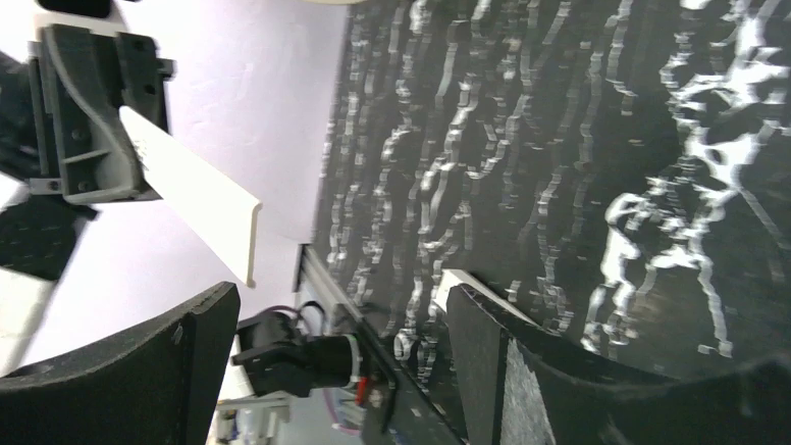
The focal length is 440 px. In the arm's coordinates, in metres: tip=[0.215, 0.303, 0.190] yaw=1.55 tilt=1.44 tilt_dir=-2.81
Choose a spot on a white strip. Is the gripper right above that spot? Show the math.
White strip: pixel (214, 204)
Where the gripper would land: (676, 314)
Error right in the picture: about -0.007 m
Error up in the picture: about 0.028 m
Picture right, in the arm's axes = (cos(yaw), sin(yaw)) = (cos(1.55), sin(1.55)) = (0.021, 1.000)
Picture up, in the arm's axes = (-sin(yaw), cos(yaw)) = (-1.000, 0.021)
Move = error right * picture right + error up * picture up = -0.007 * (0.021, 1.000) + 0.028 * (-1.000, 0.021) = (-0.028, -0.006) m
Target = tip + move = (0.215, 0.303) + (-0.028, -0.006) = (0.187, 0.297) m
Distance to move = sqrt((-0.028)^2 + (-0.006)^2) = 0.029 m
Lined up (within 0.02 m)? 0.029 >= 0.02, so no
